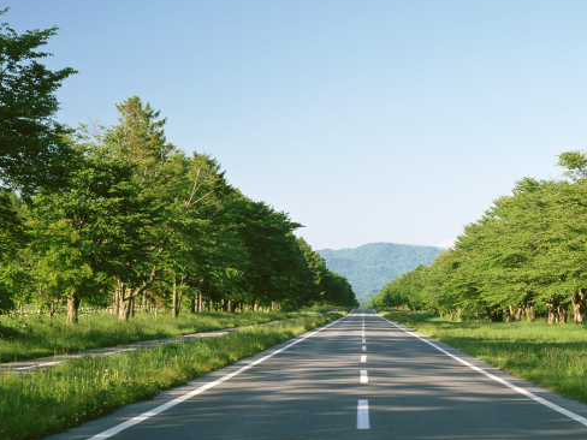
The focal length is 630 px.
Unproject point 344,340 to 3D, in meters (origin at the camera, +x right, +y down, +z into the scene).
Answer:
(2.61, 5.99, 30.82)

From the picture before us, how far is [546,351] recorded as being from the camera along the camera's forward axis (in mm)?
20971

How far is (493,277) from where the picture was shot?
52305 millimetres

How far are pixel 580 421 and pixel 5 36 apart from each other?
20505 millimetres

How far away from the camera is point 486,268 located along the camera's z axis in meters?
55.5

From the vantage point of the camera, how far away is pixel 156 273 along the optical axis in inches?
1788

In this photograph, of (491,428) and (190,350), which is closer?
(491,428)

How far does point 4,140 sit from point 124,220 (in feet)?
43.0

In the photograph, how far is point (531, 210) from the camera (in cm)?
5007

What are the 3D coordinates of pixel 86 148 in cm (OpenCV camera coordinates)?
(-1163, -405, 3722)

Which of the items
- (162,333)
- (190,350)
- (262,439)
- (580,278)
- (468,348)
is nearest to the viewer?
(262,439)

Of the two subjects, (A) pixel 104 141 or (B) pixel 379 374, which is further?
(A) pixel 104 141

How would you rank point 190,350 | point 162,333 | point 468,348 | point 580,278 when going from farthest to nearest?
point 580,278 > point 162,333 > point 468,348 > point 190,350

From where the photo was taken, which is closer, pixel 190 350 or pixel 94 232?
pixel 190 350

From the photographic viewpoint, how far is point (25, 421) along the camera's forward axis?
27.1 ft

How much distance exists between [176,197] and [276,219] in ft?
102

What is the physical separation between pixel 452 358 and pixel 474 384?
7.29m

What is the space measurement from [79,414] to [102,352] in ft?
41.4

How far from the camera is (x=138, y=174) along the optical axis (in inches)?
1801

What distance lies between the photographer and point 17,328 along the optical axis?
25.0m

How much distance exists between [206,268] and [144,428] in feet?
125

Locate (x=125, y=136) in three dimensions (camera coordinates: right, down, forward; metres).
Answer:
(-14.04, -7.08, 55.32)

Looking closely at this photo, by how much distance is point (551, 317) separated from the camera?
57032 millimetres
